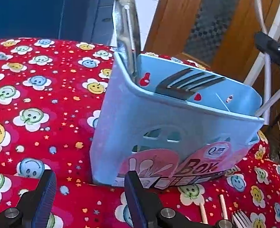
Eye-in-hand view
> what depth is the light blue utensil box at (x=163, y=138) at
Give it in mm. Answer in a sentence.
The z-distance from the camera to the light blue utensil box at (x=163, y=138) is 144 millimetres.
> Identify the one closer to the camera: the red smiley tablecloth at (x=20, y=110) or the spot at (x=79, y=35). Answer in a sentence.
Depth-wise, of the red smiley tablecloth at (x=20, y=110) and the spot at (x=79, y=35), the nearer is the red smiley tablecloth at (x=20, y=110).
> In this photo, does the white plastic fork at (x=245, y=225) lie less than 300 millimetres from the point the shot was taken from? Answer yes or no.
Yes.
